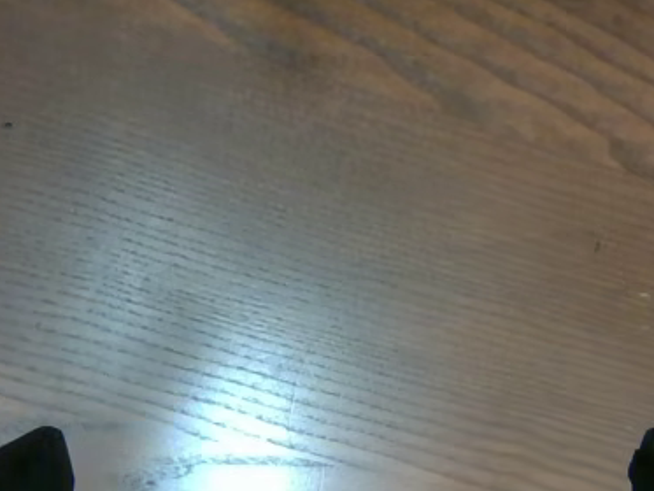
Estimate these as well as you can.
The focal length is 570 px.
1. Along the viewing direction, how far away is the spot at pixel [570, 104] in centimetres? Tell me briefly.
The depth at the spot at pixel [570, 104] is 24.6 centimetres.
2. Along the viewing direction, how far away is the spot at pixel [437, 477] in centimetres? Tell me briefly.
The depth at the spot at pixel [437, 477] is 29.7 centimetres.
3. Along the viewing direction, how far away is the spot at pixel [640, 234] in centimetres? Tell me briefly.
The depth at the spot at pixel [640, 234] is 26.5 centimetres.
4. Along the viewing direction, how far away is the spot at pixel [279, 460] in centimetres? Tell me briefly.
The depth at the spot at pixel [279, 460] is 28.8 centimetres.
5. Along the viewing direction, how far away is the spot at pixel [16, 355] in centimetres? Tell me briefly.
The depth at the spot at pixel [16, 355] is 26.4 centimetres.
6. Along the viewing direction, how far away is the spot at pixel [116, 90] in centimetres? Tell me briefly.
The depth at the spot at pixel [116, 90] is 23.5 centimetres.
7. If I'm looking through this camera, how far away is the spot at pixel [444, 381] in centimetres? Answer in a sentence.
Relative to the camera, the spot at pixel [444, 381] sits at a depth of 28.1 centimetres.
